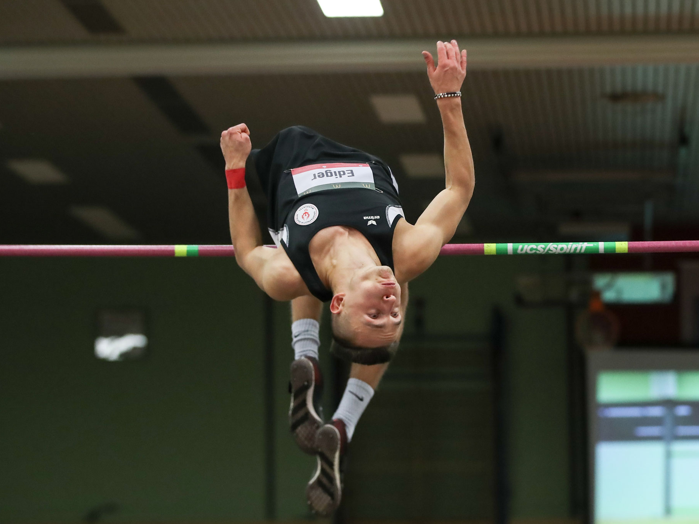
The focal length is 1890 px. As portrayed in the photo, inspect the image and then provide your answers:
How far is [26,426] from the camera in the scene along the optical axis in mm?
19378

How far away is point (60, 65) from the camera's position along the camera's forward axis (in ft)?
35.0

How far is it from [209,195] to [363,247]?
10443 millimetres

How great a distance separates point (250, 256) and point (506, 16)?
3777mm

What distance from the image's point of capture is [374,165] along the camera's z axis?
21.6 ft

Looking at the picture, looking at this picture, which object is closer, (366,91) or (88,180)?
(366,91)

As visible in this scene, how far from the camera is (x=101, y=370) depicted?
19318 mm

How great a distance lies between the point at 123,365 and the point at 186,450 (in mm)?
1094

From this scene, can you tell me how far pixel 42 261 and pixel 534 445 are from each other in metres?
5.46

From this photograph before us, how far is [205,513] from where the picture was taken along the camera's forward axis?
1907 cm

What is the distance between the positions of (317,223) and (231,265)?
44.0ft

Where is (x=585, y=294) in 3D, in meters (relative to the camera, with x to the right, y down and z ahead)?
(2.04, 0.28, 16.38)

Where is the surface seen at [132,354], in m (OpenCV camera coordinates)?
(-2.22, 0.95, 19.35)

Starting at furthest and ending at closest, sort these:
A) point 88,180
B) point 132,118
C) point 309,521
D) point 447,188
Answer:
point 309,521 > point 88,180 > point 132,118 > point 447,188

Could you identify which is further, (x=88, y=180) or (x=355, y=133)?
(x=88, y=180)

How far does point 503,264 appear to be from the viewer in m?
18.8

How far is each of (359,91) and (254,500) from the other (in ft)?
26.7

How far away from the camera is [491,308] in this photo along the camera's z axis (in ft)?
61.4

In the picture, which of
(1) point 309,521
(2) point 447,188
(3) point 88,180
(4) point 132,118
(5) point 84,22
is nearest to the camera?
(2) point 447,188

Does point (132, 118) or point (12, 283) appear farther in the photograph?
point (12, 283)

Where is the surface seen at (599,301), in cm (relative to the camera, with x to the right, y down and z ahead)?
(209, 33, 1580)

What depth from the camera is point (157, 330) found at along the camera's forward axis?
1937 cm

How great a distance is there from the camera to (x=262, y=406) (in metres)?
19.1
